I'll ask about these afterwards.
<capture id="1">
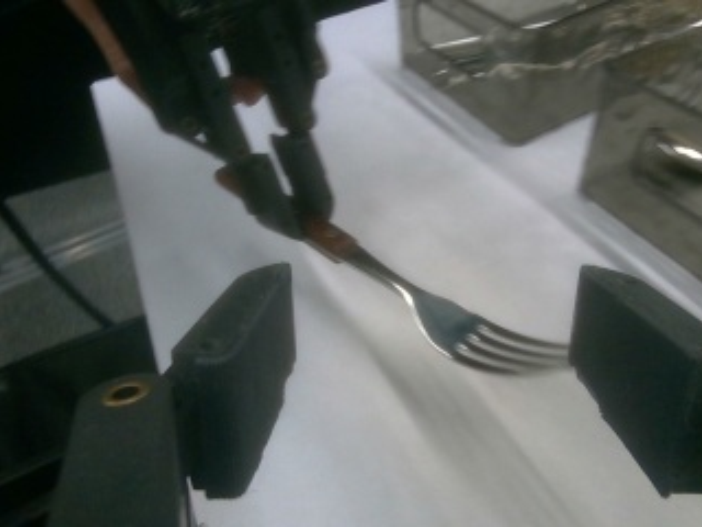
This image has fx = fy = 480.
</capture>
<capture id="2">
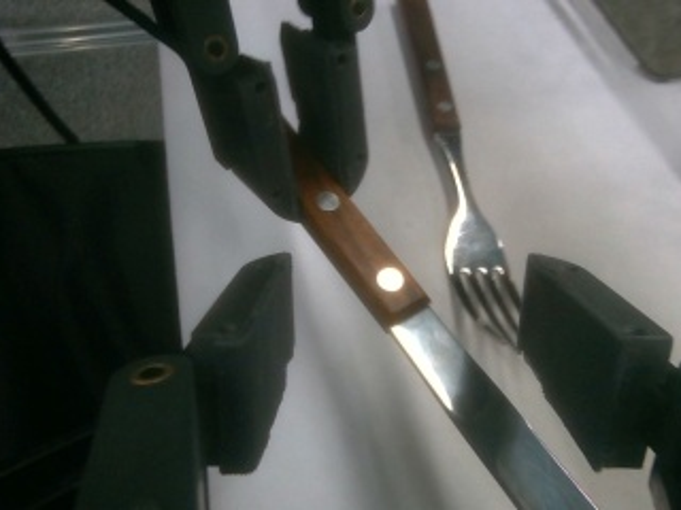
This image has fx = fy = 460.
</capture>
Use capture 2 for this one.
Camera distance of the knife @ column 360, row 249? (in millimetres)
116 millimetres
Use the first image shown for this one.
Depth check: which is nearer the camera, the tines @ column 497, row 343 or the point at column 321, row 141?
The tines @ column 497, row 343
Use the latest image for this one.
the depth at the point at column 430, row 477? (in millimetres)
139 millimetres
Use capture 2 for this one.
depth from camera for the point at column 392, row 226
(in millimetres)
181 millimetres
